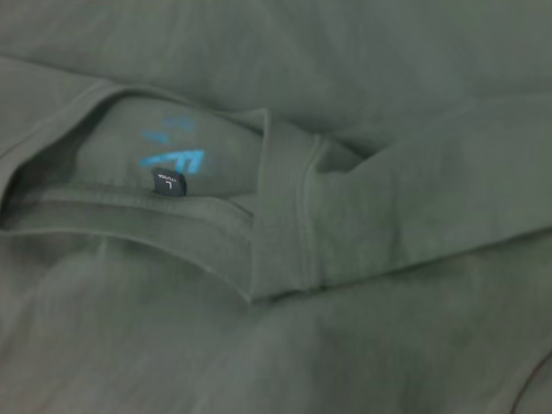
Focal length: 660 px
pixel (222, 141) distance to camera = 0.325 meters.
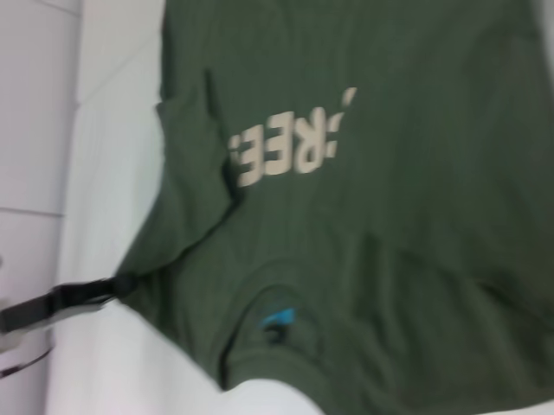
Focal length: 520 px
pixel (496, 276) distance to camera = 0.279 meters.
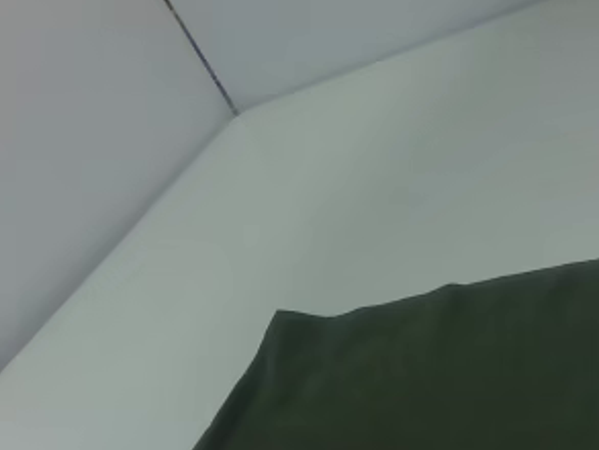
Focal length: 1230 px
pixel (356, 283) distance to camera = 0.798 meters.
